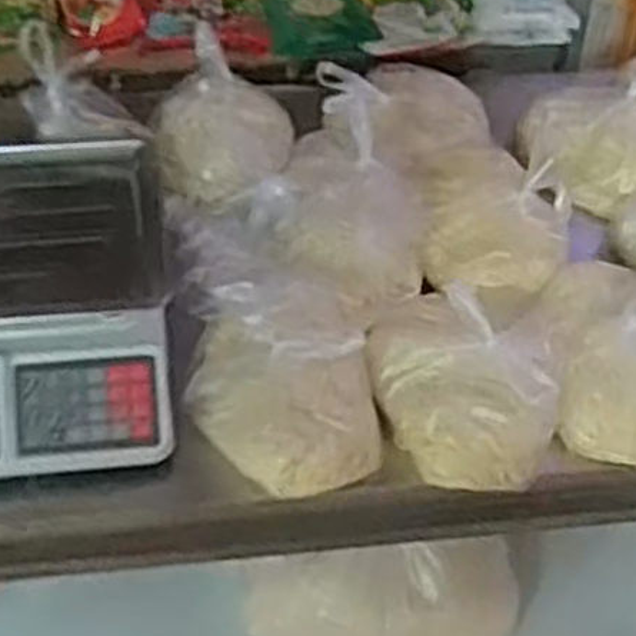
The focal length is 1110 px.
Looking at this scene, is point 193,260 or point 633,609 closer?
point 193,260

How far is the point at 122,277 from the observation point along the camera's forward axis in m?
0.954

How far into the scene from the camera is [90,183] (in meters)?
0.995

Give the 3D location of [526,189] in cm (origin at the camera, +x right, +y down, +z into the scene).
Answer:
(20.0, -12.4, 106.9)

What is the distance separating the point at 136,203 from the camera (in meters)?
0.978

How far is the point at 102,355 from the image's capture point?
3.028 feet

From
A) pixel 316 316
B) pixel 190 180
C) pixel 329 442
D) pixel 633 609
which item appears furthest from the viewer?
pixel 633 609

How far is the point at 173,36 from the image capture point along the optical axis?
1.341 m

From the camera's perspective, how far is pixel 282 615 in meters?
1.115

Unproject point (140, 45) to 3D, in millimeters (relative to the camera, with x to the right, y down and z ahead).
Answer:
(-218, -335, 1351)

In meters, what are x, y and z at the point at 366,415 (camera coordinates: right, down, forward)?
(0.041, 0.083, 0.955)

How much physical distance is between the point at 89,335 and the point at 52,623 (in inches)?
19.97

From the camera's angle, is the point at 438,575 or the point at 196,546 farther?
the point at 438,575

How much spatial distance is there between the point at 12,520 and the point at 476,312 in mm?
422

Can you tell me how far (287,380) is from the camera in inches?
36.38

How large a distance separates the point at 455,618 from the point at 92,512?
1.455 ft

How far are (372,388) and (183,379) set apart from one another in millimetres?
163

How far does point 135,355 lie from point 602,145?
0.564 metres

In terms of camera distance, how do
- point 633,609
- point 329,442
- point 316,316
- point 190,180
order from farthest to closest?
point 633,609 → point 190,180 → point 316,316 → point 329,442

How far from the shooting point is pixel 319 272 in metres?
1.021

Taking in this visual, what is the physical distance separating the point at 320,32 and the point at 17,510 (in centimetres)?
74.1

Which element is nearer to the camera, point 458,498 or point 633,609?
point 458,498

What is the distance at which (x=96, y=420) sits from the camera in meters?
0.912
